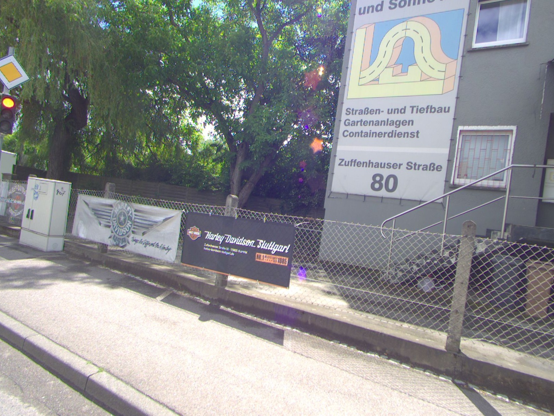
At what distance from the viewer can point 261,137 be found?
1428 centimetres

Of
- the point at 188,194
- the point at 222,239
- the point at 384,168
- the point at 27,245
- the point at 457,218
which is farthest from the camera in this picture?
the point at 188,194

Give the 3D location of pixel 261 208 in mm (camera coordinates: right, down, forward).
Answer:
(-795, 22, 17620)

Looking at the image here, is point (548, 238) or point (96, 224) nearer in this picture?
point (548, 238)

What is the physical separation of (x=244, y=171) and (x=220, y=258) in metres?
13.6

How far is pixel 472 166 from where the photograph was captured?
8123 millimetres

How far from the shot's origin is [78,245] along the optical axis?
7.25m

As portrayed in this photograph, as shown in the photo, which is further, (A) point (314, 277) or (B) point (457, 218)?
(B) point (457, 218)

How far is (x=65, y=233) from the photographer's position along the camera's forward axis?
714cm

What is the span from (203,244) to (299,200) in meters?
11.9

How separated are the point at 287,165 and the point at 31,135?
13.1m

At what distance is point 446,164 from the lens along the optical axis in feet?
26.8

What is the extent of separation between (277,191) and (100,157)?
35.9ft

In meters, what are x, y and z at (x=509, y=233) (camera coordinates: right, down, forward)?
(4.60, 0.48, 6.50)

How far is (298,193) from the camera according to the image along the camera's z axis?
669 inches

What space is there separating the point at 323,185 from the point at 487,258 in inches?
584

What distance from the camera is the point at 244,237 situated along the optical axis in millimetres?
4729

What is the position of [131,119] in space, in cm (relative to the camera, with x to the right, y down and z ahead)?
(-702, -412, 1705)

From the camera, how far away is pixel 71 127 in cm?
1832

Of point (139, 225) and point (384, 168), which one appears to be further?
point (384, 168)

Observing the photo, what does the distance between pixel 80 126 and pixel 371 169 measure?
55.5ft

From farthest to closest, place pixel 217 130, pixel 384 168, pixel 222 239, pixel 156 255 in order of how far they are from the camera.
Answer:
1. pixel 217 130
2. pixel 384 168
3. pixel 156 255
4. pixel 222 239

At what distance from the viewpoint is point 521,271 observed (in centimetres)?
586
